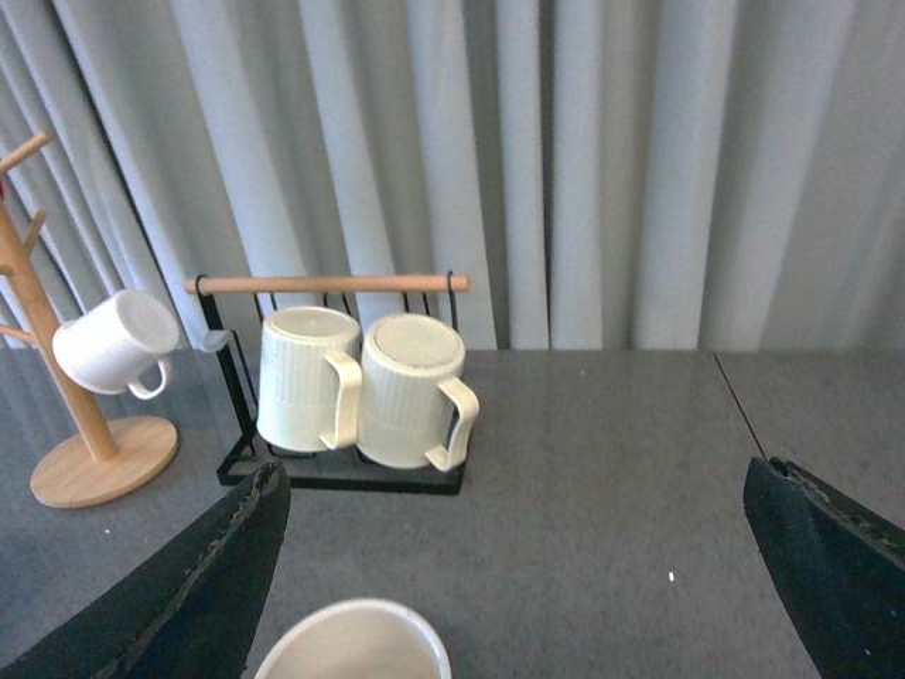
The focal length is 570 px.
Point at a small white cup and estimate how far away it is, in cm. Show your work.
Location: (105, 347)
Endpoints: (97, 307), (149, 398)
Size in pixels = √((149 - 97)² + (398 - 307)²) = 105 px
Real size ≈ 9.2 cm
Depth = focal length × real size / size in pixels = 570 × 9.2 / 105 = 49.9 cm
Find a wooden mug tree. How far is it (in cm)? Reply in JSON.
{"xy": [115, 456], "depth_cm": 55.3}
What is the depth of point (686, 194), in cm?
57.6
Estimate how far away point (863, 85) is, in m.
0.533
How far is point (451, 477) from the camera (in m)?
0.494
